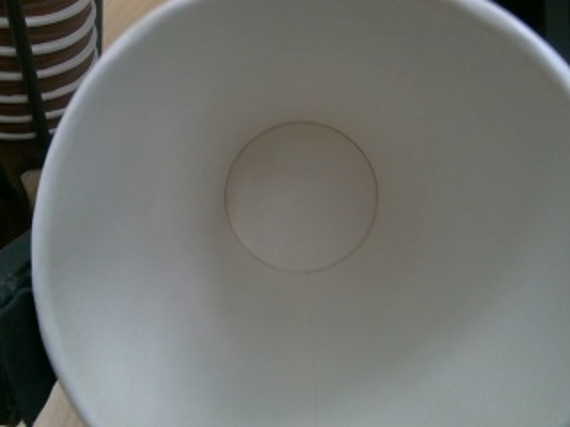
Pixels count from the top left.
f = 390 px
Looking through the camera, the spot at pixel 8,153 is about 200 mm away.
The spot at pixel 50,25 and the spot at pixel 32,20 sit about 9 mm from each other.
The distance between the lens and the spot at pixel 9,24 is 149 mm.
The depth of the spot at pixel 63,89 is 193 mm.
